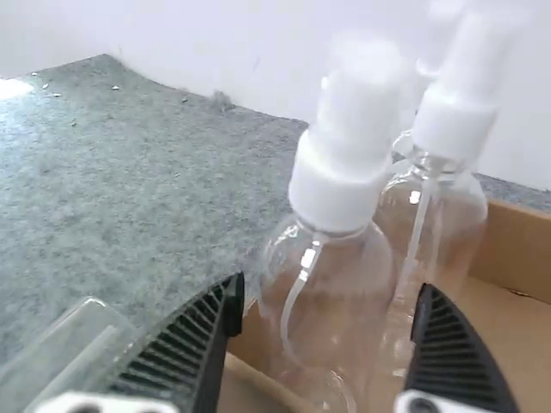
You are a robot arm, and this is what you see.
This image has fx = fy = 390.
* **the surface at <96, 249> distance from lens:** 0.246 m
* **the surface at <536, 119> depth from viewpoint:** 0.303 m
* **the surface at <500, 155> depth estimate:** 0.330 m
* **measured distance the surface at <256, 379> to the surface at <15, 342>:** 0.135 m
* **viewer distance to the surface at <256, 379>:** 0.132 m
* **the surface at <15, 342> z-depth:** 0.190 m
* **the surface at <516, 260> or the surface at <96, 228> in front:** The surface at <516, 260>
